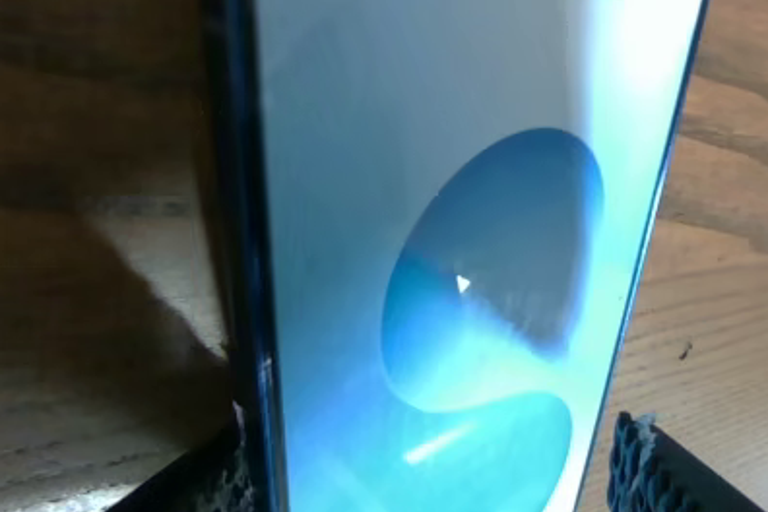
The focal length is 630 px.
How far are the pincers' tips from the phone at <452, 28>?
6.2 cm
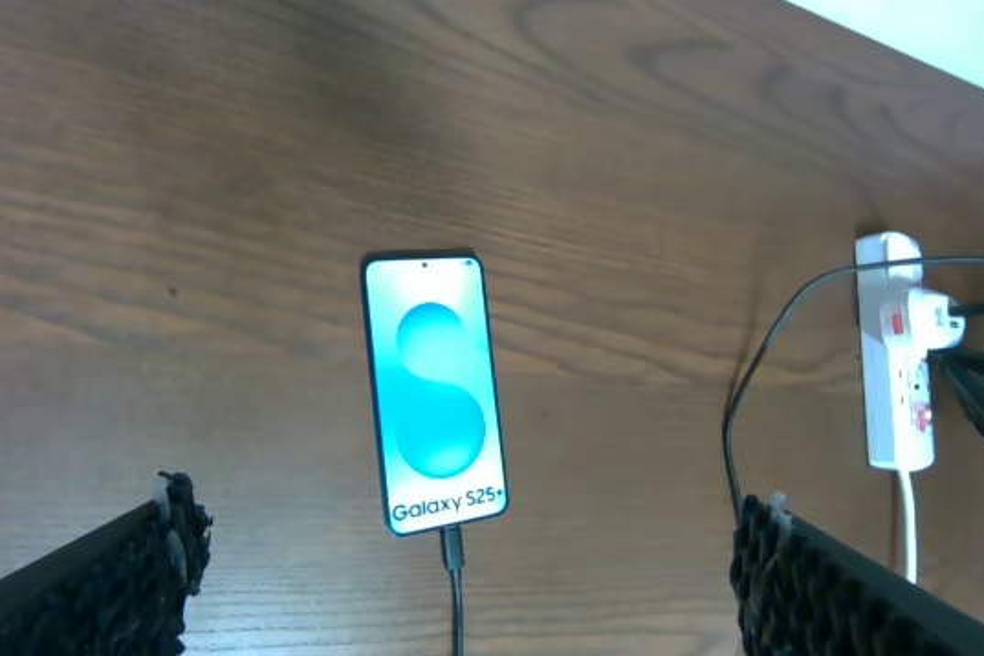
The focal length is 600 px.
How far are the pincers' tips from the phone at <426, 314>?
25.7 cm
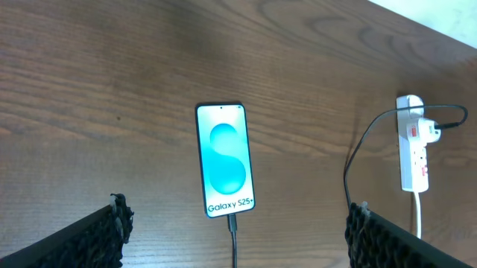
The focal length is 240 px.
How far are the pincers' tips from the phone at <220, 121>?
25.9 cm
